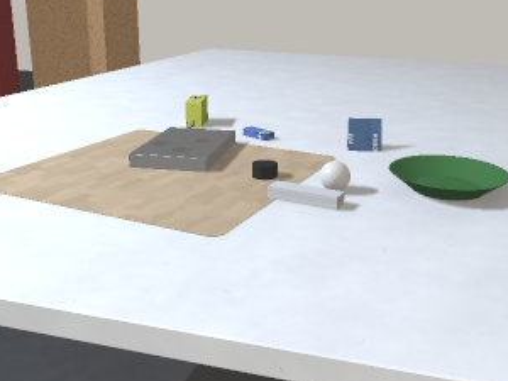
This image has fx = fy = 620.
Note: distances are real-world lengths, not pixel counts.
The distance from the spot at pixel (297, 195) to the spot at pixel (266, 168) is 9.8 centimetres.
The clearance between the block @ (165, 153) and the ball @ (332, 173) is 17.0 centimetres.
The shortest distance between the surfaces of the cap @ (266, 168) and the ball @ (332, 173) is 7.2 centimetres.
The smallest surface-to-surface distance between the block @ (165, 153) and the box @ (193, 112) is 8.8 centimetres.
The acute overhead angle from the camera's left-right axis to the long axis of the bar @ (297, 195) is 28 degrees.
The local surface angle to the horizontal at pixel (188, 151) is 4 degrees.
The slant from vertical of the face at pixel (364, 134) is 33 degrees.
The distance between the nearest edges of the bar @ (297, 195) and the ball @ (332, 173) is 2.3 centimetres.
